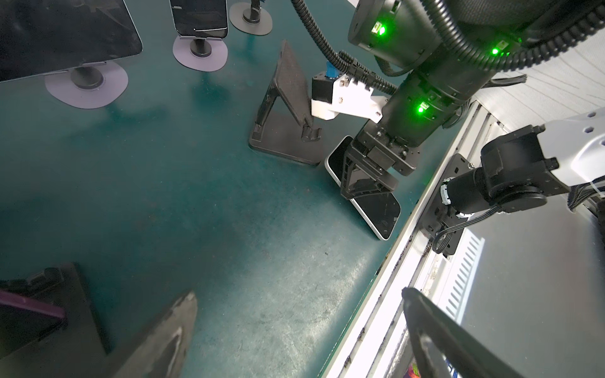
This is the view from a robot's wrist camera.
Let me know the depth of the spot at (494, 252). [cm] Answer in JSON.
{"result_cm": 37.2}
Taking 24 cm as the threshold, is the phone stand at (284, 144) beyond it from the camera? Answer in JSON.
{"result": true}
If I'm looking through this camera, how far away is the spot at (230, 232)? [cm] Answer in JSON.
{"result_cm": 26.9}
